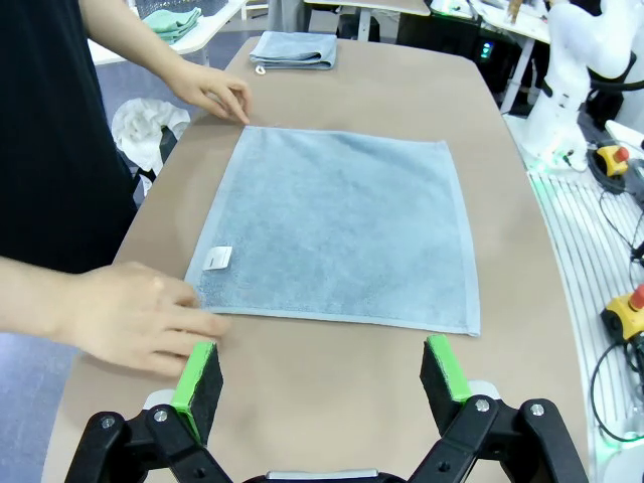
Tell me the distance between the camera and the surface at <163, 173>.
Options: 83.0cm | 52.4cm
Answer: 52.4cm
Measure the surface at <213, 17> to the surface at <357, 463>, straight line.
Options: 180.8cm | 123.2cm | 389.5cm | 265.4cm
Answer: 123.2cm
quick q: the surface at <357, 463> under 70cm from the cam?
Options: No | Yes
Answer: Yes
